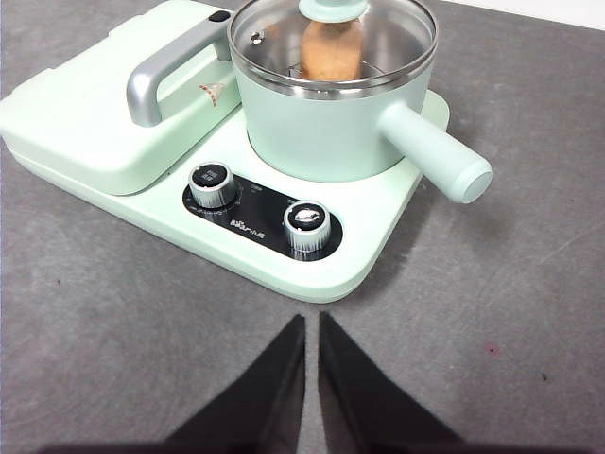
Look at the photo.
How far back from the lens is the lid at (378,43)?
368 mm
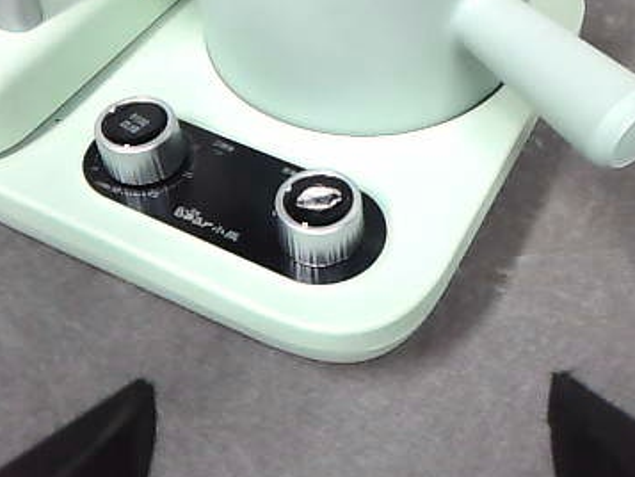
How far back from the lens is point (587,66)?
270 mm
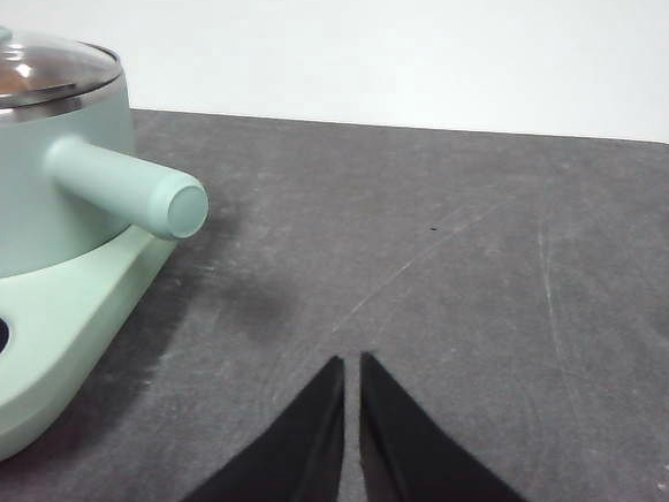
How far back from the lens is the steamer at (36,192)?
266 mm
